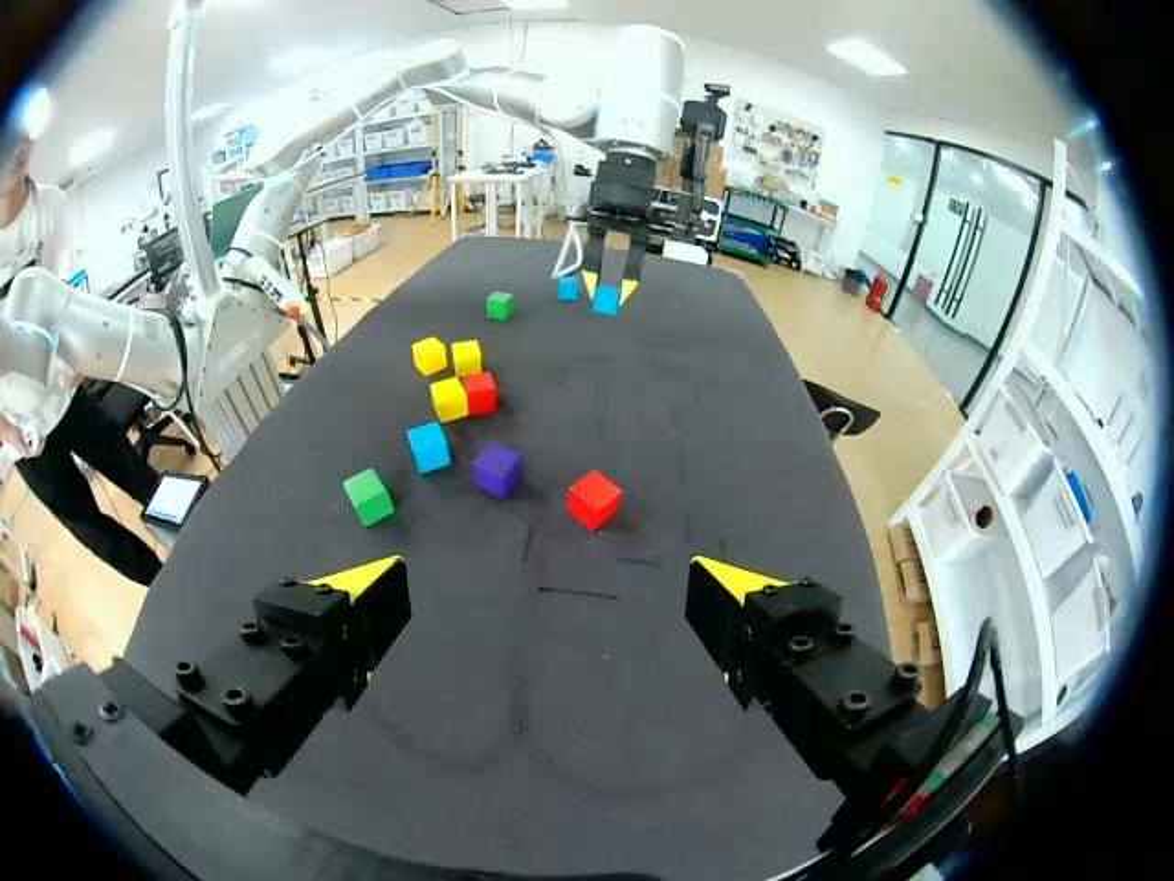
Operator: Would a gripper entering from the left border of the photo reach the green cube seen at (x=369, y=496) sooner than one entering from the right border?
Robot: yes
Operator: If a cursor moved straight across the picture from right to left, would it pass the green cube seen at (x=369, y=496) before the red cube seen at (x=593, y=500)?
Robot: no
